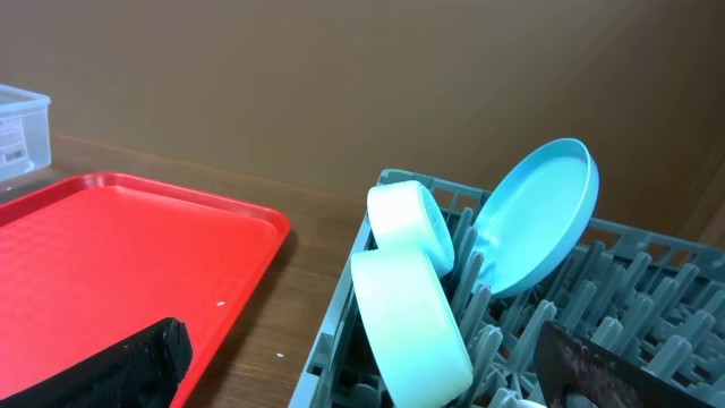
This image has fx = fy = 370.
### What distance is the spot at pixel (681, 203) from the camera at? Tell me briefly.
The camera sees the spot at pixel (681, 203) at a depth of 59.0 centimetres.

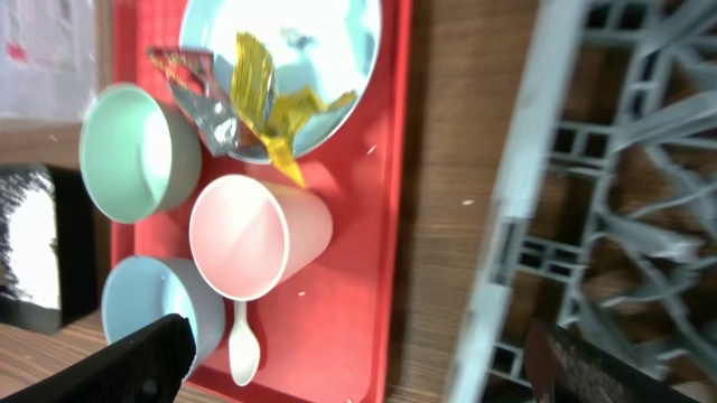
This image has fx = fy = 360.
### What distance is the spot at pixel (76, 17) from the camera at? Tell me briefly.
The camera sees the spot at pixel (76, 17) at a depth of 36.4 centimetres.

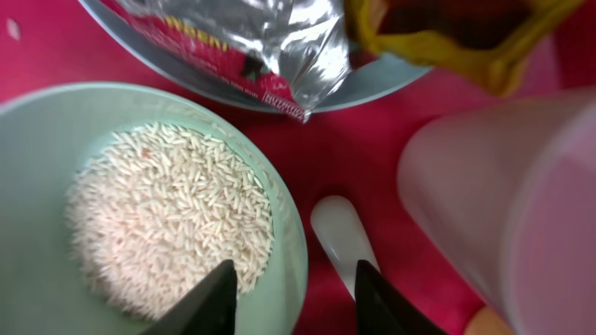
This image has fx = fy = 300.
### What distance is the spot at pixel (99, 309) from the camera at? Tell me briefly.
The camera sees the spot at pixel (99, 309) at a depth of 13.2 centimetres.

